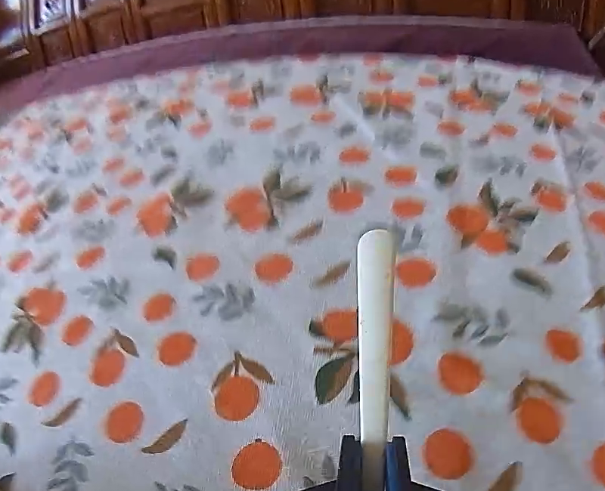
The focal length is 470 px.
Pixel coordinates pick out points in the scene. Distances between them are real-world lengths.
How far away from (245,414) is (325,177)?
0.17 m

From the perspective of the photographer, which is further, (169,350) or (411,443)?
(169,350)

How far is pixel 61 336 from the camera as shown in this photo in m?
0.24

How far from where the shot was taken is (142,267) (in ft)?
0.89

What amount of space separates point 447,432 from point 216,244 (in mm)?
170

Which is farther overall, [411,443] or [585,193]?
[585,193]

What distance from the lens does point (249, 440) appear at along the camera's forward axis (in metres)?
0.18

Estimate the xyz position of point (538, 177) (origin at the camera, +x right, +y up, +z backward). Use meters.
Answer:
(0.154, 0.052, -0.282)

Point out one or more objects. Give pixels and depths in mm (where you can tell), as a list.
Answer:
- white fork (376, 328)
- orange-patterned cloth (527, 313): 203 mm

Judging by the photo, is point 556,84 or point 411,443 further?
point 556,84

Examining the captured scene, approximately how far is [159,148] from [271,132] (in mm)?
98

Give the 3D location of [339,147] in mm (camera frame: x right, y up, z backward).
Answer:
(25, 72, -334)

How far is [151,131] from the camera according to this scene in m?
0.42

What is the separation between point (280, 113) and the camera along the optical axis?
1.284 ft

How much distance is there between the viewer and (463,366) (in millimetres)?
187

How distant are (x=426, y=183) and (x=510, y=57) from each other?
61.4 centimetres

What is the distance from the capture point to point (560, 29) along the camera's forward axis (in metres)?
0.83

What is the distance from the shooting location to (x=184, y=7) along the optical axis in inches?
44.18
